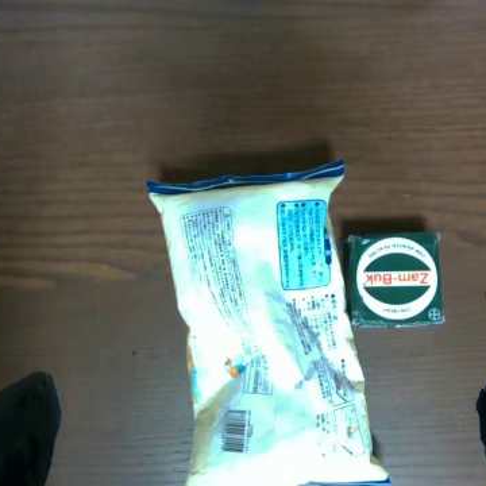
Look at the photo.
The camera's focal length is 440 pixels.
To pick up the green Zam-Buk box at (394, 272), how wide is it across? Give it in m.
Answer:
Something like 0.063 m.
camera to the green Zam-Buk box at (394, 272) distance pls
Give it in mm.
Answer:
About 298 mm from the camera.
